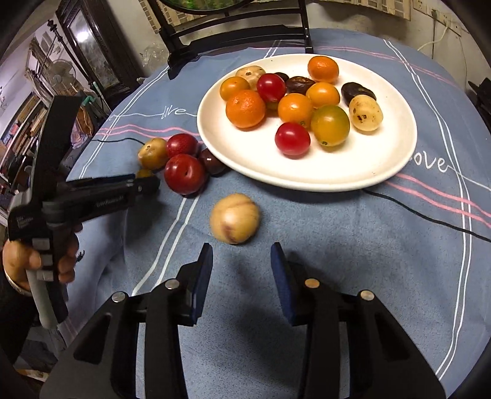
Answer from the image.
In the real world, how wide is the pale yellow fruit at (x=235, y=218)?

3.8 cm

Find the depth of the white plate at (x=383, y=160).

13.6 cm

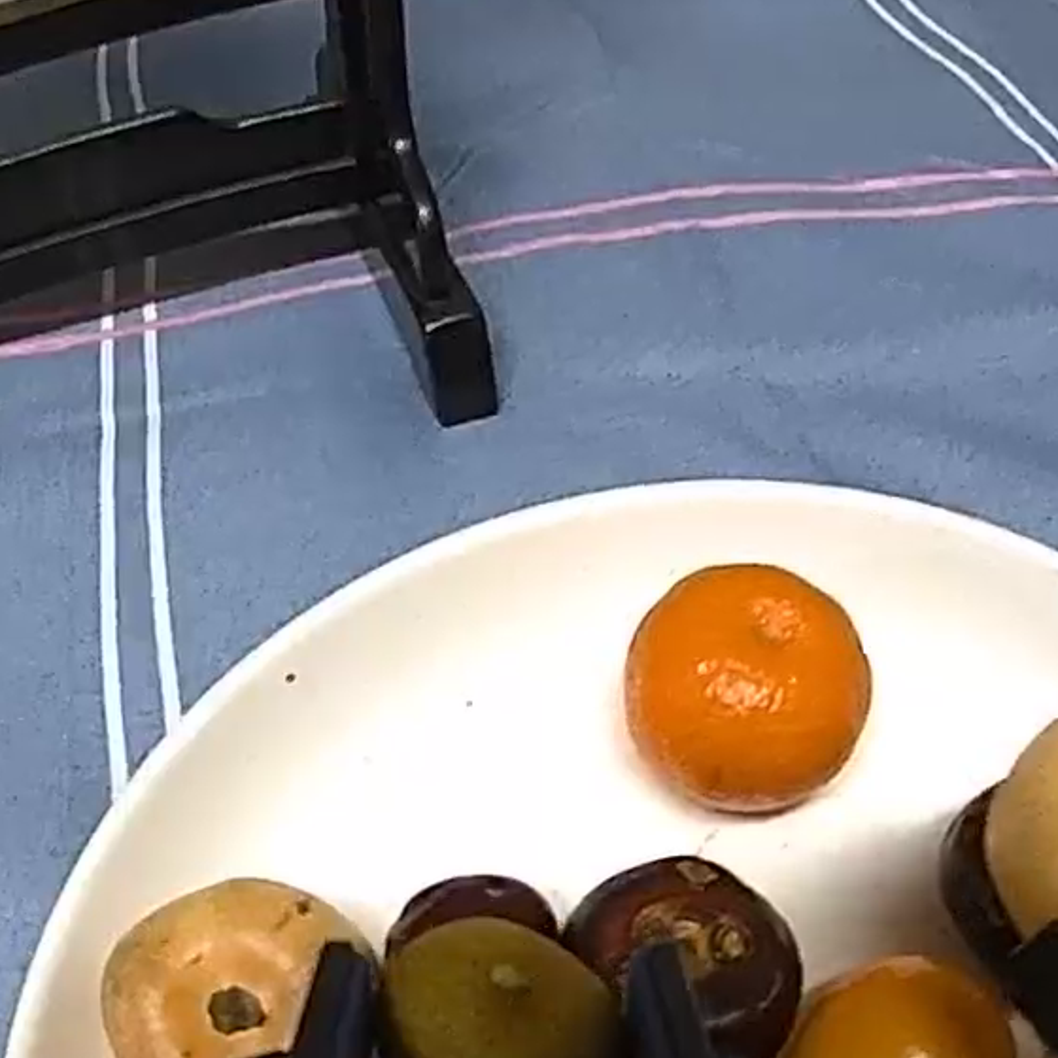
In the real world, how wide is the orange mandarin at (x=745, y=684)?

4.5 cm

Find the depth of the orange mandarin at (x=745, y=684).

19.5 cm

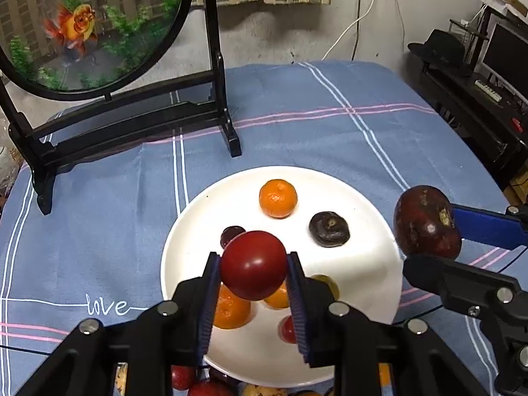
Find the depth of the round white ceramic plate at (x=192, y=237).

29.2 cm

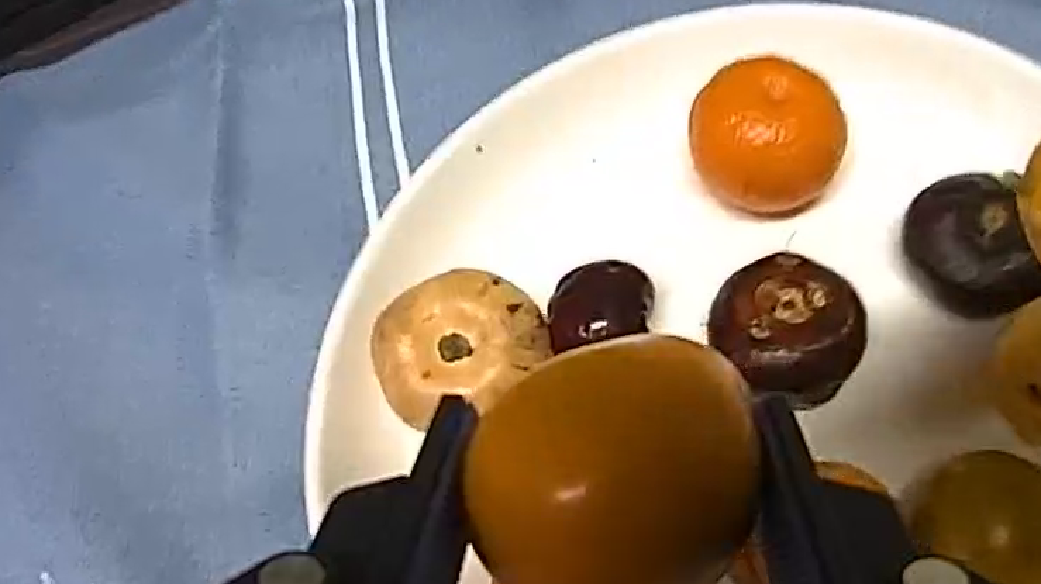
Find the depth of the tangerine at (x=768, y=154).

23.3 cm

